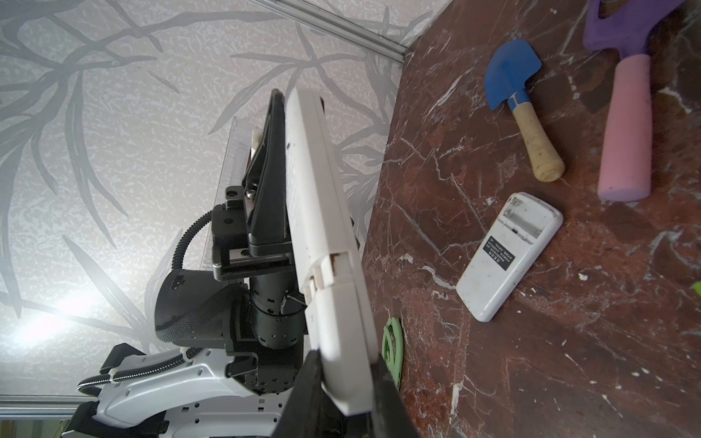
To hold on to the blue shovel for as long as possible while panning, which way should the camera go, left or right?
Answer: right
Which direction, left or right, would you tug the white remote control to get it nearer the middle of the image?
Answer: left
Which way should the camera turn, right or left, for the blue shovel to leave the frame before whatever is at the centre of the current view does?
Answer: left
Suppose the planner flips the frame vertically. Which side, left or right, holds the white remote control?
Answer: right
